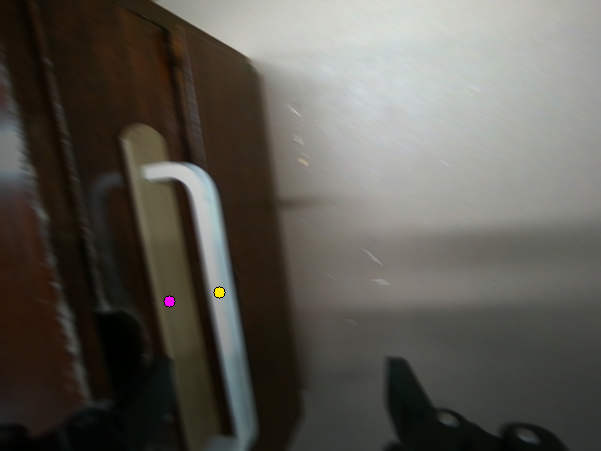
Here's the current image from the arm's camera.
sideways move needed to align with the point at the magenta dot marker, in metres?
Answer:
Seen from the wrist camera, the point at the magenta dot marker is offset from the fingertips by 0.06 metres left.
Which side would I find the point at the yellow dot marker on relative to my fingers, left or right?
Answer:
Compared with the jaws, the point at the yellow dot marker is off to the left.
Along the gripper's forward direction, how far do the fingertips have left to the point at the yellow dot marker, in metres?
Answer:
Counting only the direction the gripper points, the point at the yellow dot marker is ahead of the jaw tips by 0.02 metres.
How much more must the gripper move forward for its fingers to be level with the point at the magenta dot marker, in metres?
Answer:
Moving straight along its axis, the tool tip reaches the level of the point at the magenta dot marker after 0.03 metres.
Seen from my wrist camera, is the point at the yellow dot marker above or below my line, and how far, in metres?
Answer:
In the wrist view, the vertical jog that puts the tool tip in line with the point at the yellow dot marker is 0.03 metres up.
